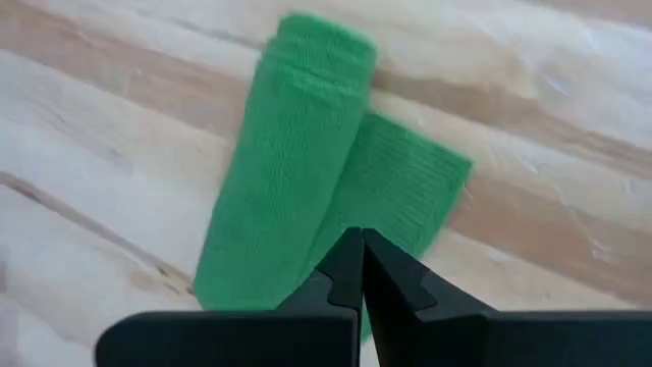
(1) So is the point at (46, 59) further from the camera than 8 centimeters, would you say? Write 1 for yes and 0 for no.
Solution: 1
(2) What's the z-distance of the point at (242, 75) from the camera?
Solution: 15.1 centimeters.
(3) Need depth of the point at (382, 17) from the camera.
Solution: 12.9 centimeters.
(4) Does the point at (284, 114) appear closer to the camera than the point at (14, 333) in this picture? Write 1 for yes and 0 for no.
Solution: 1
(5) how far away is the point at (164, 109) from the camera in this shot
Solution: 16.7 centimeters.
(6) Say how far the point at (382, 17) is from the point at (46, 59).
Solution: 18.9 centimeters.
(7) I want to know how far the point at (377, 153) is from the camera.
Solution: 14.0 centimeters.
